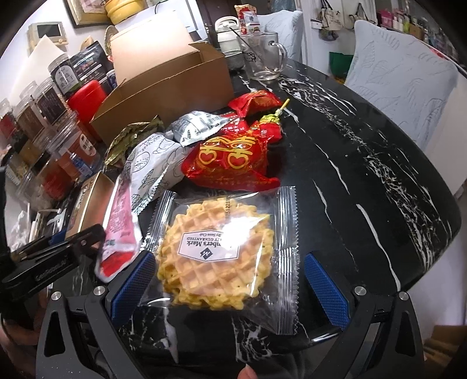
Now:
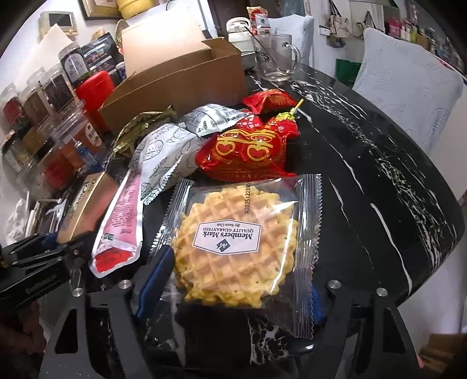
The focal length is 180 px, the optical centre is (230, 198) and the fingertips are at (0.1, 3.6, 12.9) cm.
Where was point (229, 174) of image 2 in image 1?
[213, 181]
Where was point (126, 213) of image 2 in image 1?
[123, 217]
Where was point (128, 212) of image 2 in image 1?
[124, 216]
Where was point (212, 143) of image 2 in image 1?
[196, 152]
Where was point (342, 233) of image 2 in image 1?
[325, 236]
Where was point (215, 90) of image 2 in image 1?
[201, 95]
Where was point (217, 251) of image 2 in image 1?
[201, 259]
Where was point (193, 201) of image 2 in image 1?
[176, 212]
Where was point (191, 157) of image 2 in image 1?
[177, 167]
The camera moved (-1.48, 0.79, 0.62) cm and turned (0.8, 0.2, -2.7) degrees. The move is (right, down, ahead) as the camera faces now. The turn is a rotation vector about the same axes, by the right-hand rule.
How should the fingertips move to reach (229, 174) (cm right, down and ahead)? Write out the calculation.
Same point in image 1: (213, 181)
Lens distortion: small
With the camera's turn undone = (213, 181) rotated by (-0.8, -0.2, 2.7) degrees = (213, 183)
Shift in x = 213 − 229 = -16 px
Pixels from centre = 213 − 230 = -17 px
Depth = (focal length × move right − pixels from centre × move ahead) ÷ shift = (180 × (-1.48) − (-17) × 0.62) ÷ (-16) = (-266.4 − (-10.54)) ÷ (-16) = -255.86 ÷ (-16) = 16.0 cm
Right of the camera = (x − centre x) × depth ÷ focal length = (229 − 230) × 16.0 ÷ 180 = -0.1 cm
Down from the camera = (y − centre y) × depth ÷ focal length = (174 − 198) × 16.0 ÷ 180 = -2.1 cm
Offset = (right, down, depth) − fingertips = (-0.1, -2.1, 16.0) − (0.1, 3.6, 12.9) = (-0.2, -5.7, 3.1) cm
Between the fingers? no
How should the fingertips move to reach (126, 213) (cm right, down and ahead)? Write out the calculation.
Same point in image 1: (123, 217)
Lens distortion: too large to triangulate
Estimated depth ≈ 16.5 cm
Right of the camera ≈ -10.8 cm
Down from the camera ≈ 1.6 cm
Offset = (right, down, depth) − fingertips = (-10.8, 1.6, 16.5) − (0.1, 3.6, 12.9) = (-10.9, -2.0, 3.6) cm
Between the fingers? no
